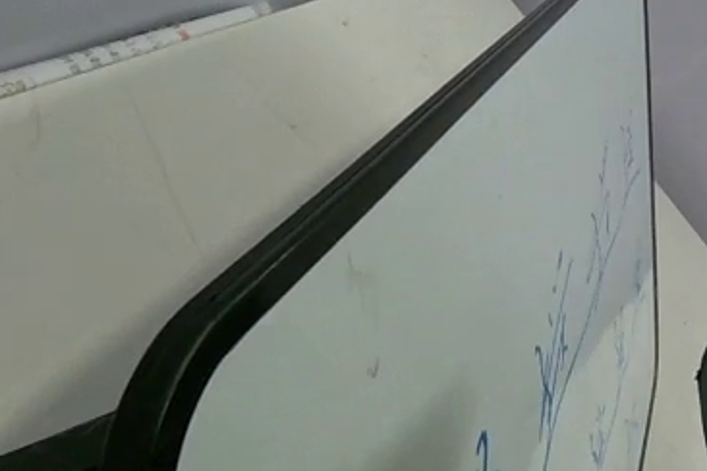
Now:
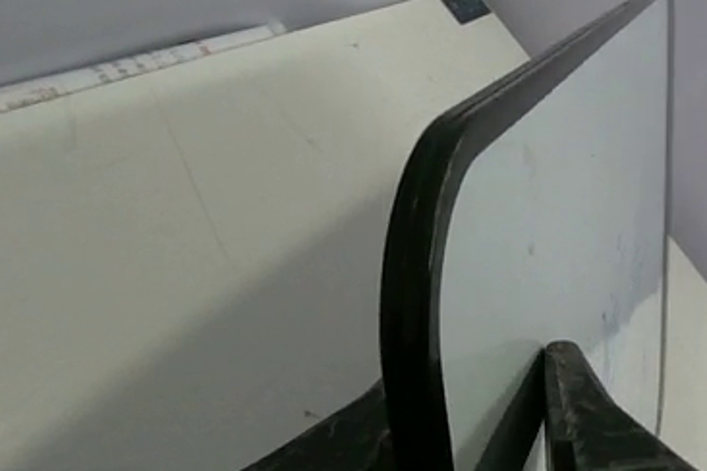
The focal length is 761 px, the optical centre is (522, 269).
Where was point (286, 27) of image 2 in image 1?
[272, 7]
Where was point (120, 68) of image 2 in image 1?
[92, 57]
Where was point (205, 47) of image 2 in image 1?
[184, 31]
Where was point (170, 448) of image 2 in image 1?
hidden
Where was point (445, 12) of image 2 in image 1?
out of view
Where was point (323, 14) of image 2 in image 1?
out of view
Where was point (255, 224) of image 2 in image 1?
[231, 213]
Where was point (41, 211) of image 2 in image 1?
[7, 209]
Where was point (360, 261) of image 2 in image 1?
hidden
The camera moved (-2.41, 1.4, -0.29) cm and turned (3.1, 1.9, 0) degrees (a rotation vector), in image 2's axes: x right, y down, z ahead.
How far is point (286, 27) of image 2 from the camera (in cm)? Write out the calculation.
Match in image 1: (272, 7)
Lens distortion: small
With the camera's turn undone = (272, 7) rotated by (-3.1, -1.9, 0) degrees = (248, 50)
Parallax in x = 248 − 286 = -38 px
Pixels from centre = 248 − 522 = -274 px
Depth = (focal length × move right − pixels from centre × move ahead) ÷ parallax = (761 × (-2.41) − (-274) × (-0.29)) ÷ (-38) = (-1834.01 − 79.46) ÷ (-38) = -1913.47 ÷ (-38) = 50.4 cm
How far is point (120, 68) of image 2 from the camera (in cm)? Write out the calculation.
Match in image 1: (92, 57)
Lens distortion: small
With the camera's turn undone = (92, 57) rotated by (-3.1, -1.9, 0) degrees = (64, 97)
Parallax in x = 64 − 120 = -56 px
Pixels from centre = 64 − 522 = -458 px
Depth = (focal length × move right − pixels from centre × move ahead) ÷ parallax = (761 × (-2.41) − (-458) × (-0.29)) ÷ (-56) = (-1834.01 − 132.82) ÷ (-56) = -1966.83 ÷ (-56) = 35.1 cm
